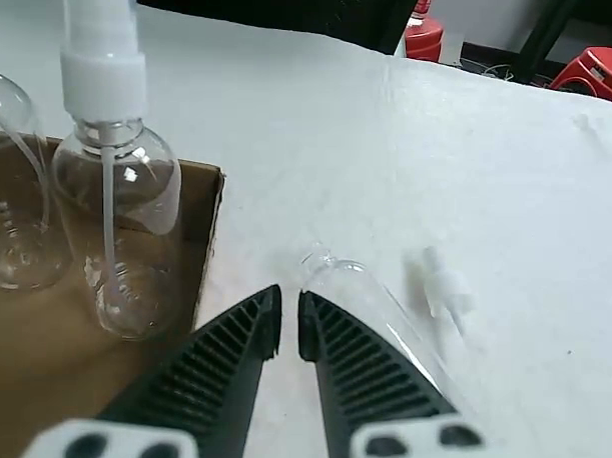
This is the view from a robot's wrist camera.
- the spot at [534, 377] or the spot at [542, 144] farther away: spot at [542, 144]
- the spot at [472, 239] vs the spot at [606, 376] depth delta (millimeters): 51
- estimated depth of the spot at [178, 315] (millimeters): 233
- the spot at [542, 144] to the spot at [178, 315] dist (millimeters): 358
